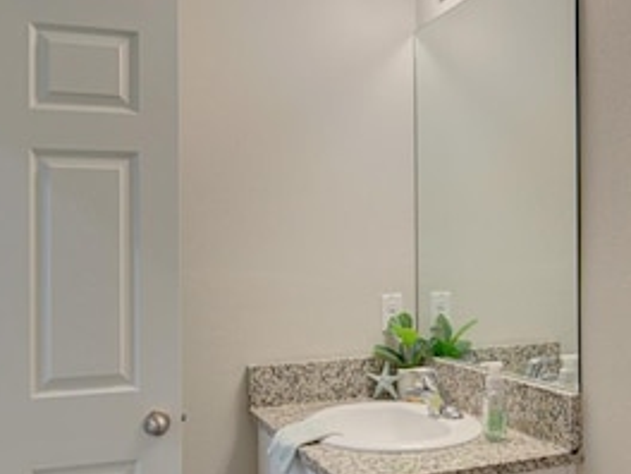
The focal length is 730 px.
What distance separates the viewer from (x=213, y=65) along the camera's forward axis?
2.21m

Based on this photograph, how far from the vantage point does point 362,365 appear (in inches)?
91.0

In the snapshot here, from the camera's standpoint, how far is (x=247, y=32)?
7.37ft

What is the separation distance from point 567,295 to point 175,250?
966 mm

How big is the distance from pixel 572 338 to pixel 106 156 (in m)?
1.20

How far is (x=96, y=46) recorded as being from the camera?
181cm

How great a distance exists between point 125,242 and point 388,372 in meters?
0.92

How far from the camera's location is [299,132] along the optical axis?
90.3 inches

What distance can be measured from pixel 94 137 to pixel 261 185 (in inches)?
23.3

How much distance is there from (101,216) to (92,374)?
1.24 feet

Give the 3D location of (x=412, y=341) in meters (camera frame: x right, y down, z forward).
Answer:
(0.31, 0.32, 2.27)

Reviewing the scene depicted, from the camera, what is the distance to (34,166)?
5.79 ft

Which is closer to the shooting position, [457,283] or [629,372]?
[629,372]

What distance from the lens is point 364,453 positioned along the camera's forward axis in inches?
66.5

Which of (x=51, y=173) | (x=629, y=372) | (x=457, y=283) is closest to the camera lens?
(x=629, y=372)

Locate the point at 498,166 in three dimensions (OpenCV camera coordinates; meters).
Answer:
(0.51, -0.20, 1.98)

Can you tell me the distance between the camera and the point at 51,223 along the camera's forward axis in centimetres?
177

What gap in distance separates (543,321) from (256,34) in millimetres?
1217

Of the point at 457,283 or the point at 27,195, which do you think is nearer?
the point at 27,195

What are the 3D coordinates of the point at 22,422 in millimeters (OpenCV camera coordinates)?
(-664, 424, 1751)

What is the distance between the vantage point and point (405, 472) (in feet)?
5.02

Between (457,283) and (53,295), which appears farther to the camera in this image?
(457,283)

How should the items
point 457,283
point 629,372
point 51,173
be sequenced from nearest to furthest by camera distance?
point 629,372 < point 51,173 < point 457,283
